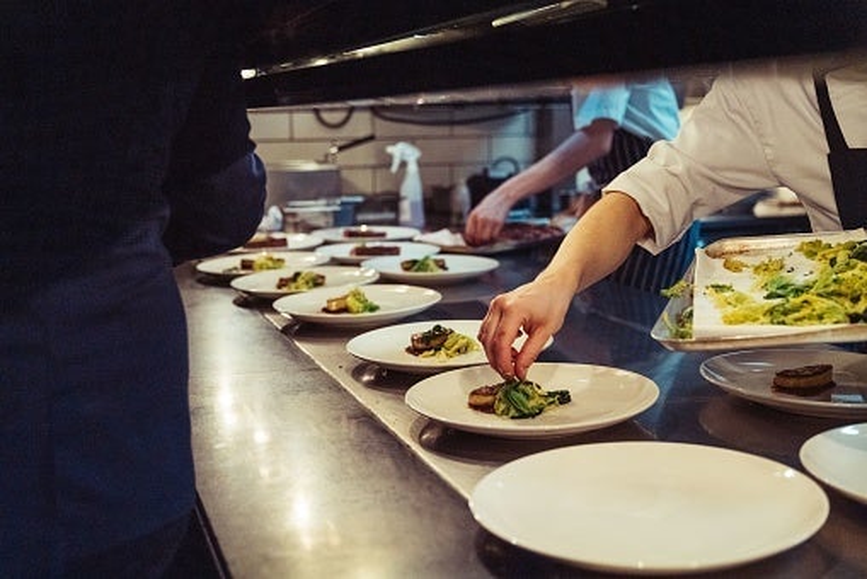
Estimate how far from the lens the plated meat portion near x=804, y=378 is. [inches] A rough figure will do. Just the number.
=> 69
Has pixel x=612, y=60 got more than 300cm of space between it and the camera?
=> no
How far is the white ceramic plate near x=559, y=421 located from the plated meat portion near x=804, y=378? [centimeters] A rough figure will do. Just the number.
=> 29
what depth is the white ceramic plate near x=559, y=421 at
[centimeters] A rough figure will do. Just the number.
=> 169
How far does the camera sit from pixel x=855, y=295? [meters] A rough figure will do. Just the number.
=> 1.63
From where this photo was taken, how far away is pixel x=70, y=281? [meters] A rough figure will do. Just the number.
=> 1.56
